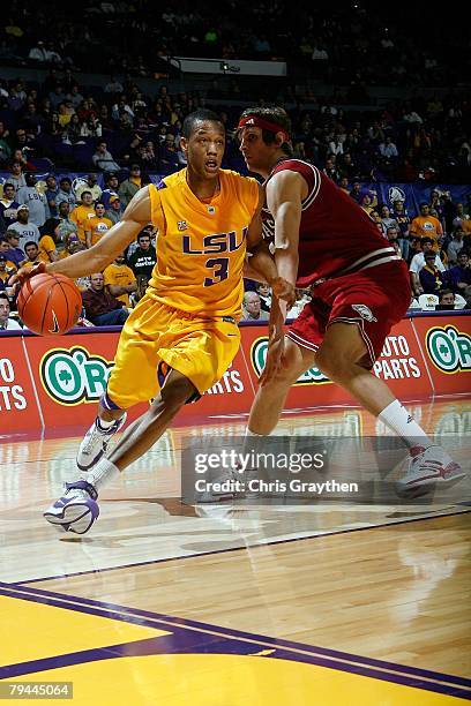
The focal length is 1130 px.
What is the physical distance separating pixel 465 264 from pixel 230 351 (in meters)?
13.3

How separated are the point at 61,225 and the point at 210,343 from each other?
978 centimetres

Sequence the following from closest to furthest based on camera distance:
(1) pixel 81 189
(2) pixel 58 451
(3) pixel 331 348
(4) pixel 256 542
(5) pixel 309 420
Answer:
(4) pixel 256 542
(3) pixel 331 348
(2) pixel 58 451
(5) pixel 309 420
(1) pixel 81 189

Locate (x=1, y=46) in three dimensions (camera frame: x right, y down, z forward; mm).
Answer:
(-4654, -6101, 22547)

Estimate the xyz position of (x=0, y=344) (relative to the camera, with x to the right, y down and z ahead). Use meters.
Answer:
(-2.11, -0.08, 10.19)

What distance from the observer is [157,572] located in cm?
461

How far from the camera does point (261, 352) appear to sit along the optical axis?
11.9 m

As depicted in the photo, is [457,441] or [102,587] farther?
[457,441]

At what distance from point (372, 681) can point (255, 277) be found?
3.29 m

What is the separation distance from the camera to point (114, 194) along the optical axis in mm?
16672

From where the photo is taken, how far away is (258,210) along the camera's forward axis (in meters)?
6.02

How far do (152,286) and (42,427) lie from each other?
458cm

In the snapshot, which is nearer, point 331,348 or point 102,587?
point 102,587

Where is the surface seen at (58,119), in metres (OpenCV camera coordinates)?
(-3.04, -4.01, 19.42)

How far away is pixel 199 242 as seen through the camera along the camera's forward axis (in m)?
5.80

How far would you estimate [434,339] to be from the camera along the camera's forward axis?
523 inches

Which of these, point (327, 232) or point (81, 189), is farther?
point (81, 189)

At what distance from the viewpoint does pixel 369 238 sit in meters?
6.40

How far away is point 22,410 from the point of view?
1016 centimetres

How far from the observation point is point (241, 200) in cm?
591

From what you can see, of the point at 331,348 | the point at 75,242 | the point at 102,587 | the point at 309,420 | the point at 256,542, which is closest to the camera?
the point at 102,587

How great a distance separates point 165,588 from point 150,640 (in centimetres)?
74

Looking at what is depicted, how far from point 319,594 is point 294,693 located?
3.68 feet
